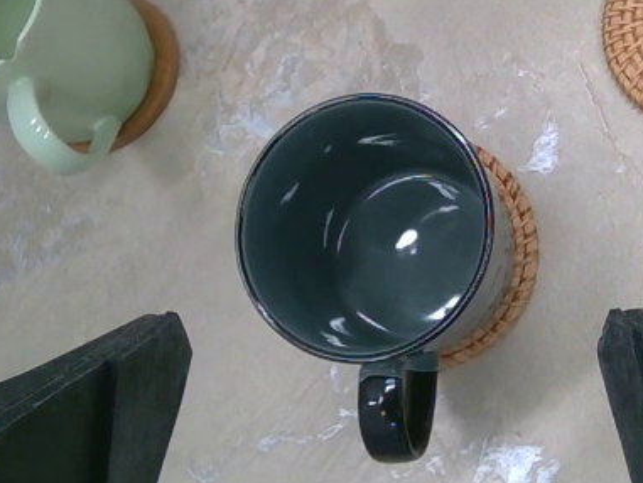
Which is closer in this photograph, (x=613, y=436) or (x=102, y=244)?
(x=613, y=436)

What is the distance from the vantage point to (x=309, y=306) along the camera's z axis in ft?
0.93

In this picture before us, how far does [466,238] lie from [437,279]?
0.02 metres

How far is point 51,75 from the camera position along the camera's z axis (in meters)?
0.33

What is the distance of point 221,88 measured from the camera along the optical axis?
1.250ft

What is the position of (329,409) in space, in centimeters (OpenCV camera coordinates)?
(0.5, 7.5, 33.3)

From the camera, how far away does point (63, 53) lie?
32.8 centimetres

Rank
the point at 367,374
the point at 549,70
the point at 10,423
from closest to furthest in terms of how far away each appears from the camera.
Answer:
1. the point at 10,423
2. the point at 367,374
3. the point at 549,70

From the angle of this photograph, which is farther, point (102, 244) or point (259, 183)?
point (102, 244)

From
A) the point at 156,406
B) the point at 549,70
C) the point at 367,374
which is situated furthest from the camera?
the point at 549,70

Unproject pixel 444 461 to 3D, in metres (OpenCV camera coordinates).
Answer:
(0.054, 0.094, 0.310)

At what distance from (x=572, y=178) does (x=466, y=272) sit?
6.3 cm

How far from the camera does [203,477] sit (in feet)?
1.15

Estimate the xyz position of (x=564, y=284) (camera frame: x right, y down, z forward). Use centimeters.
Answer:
(10.5, 1.9, 30.1)

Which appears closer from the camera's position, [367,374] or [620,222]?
[367,374]

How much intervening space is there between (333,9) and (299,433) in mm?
206

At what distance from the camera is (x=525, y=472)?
0.974ft

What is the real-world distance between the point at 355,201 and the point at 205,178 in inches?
3.73

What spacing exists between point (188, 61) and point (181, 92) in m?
0.02

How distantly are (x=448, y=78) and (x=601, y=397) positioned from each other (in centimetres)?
15.9

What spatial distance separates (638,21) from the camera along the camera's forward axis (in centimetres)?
30.1

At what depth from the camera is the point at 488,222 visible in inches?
8.99

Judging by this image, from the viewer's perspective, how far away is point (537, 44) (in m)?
0.32
